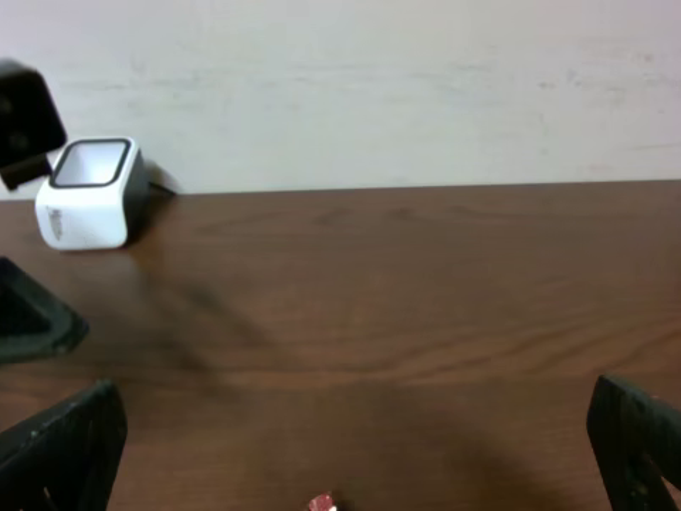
> Give the depth of the point at 508,173 relative to the camera. (in m)
0.620 m
> Estimate the distance between the camera and the point at 485,144. (in m)
0.598 m
> Please determine whether the point at 605,253 is closer to the camera than the point at 473,136. Write 1 for yes and 0 for no.
1
> Estimate the camera's range to the point at 95,369. (in m)
0.338 m
